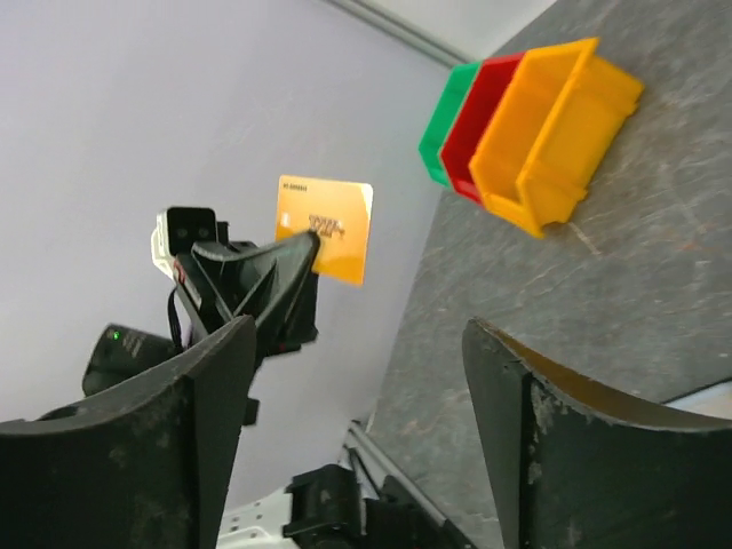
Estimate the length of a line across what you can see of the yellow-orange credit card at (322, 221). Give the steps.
True span ≈ 5.5 cm
Opposite edges: (317, 272), (327, 179)
Span in the image = √((327 - 317)² + (272 - 179)²) = 94 px
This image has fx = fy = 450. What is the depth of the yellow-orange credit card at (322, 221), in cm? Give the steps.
Distance from the camera = focal length · true span / span in the image = 450 · 5.5 / 94 = 26.3 cm
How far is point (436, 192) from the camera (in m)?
0.838
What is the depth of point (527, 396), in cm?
9.4
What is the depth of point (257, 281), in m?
0.291
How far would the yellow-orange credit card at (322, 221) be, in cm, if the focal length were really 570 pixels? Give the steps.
Distance from the camera = focal length · true span / span in the image = 570 · 5.5 / 94 = 33.4 cm
